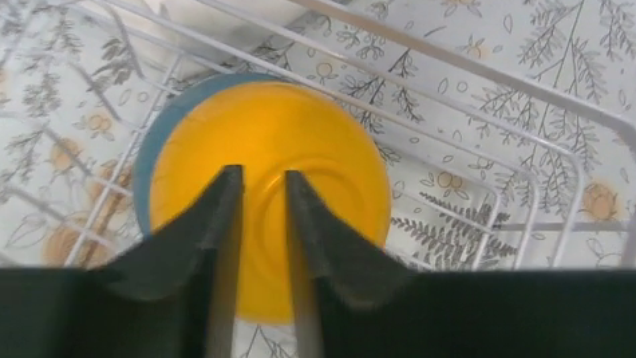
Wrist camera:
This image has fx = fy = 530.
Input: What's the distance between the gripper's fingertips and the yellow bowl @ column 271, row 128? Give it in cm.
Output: 5.6
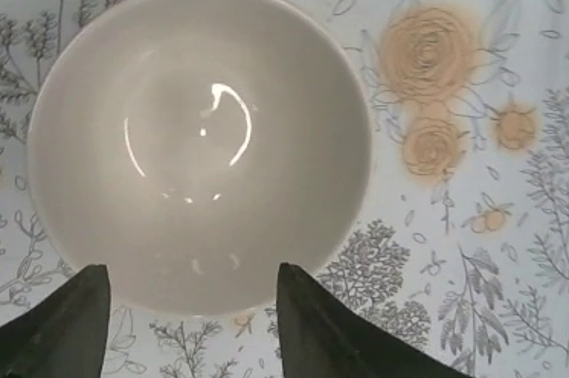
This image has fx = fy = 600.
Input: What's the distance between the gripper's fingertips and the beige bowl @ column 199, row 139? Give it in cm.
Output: 12.1
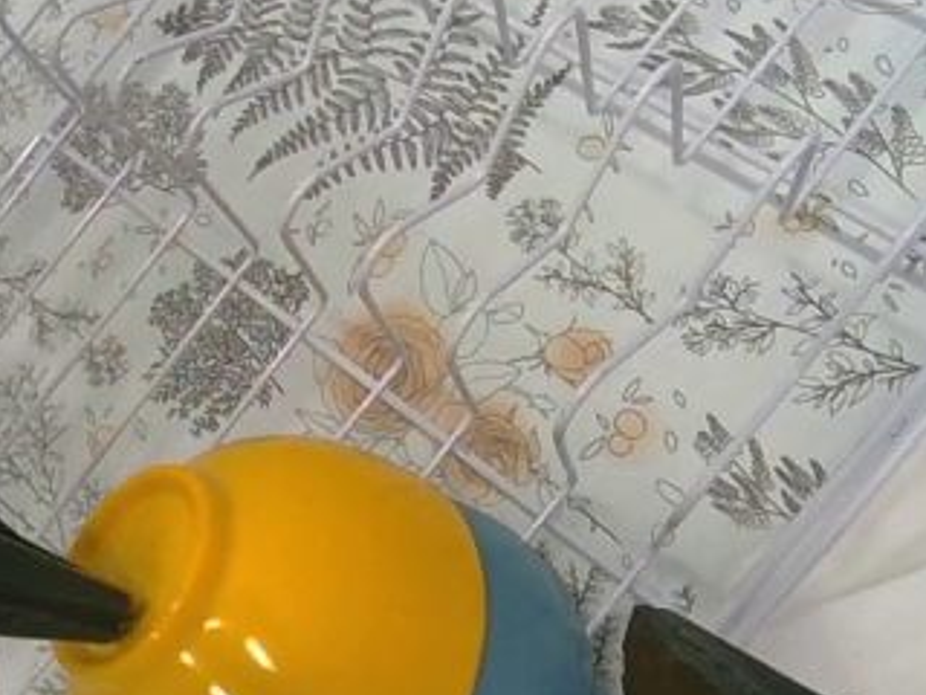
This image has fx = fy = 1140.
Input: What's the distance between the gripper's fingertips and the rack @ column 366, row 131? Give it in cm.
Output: 26.2
